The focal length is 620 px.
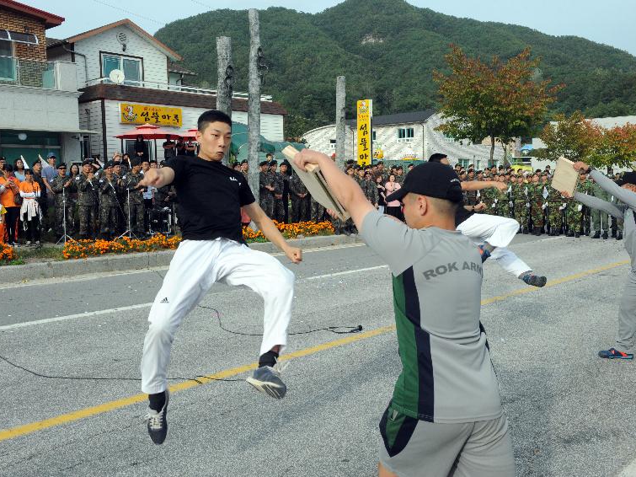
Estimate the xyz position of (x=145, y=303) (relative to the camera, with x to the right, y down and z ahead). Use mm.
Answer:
(-2404, 909, 8635)

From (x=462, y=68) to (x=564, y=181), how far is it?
25.7 metres

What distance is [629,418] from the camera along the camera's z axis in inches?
182

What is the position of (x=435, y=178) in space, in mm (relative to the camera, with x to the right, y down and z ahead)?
(474, -242, 2478)

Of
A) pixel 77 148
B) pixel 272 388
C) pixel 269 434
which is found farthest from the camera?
pixel 77 148

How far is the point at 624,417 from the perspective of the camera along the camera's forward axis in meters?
4.65

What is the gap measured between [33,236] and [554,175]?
11.1 metres

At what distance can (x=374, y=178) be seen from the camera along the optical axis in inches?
731

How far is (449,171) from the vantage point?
2501 millimetres

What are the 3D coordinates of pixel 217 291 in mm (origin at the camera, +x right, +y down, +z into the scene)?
(-1519, 798, 9389)

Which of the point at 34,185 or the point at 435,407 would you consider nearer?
the point at 435,407

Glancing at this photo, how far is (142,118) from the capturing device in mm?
28645

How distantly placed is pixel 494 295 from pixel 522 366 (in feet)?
11.1

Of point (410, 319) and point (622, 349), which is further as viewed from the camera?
point (622, 349)

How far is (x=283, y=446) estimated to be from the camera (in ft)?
13.5

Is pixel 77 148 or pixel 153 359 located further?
pixel 77 148

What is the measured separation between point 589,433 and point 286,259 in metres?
8.80

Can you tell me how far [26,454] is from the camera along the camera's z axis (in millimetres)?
4018

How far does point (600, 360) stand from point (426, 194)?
4501mm

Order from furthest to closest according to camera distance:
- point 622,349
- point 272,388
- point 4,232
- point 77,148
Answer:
point 77,148
point 4,232
point 622,349
point 272,388

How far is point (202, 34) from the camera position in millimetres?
65235

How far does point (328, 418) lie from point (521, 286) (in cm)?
606

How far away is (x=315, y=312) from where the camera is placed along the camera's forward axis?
315 inches
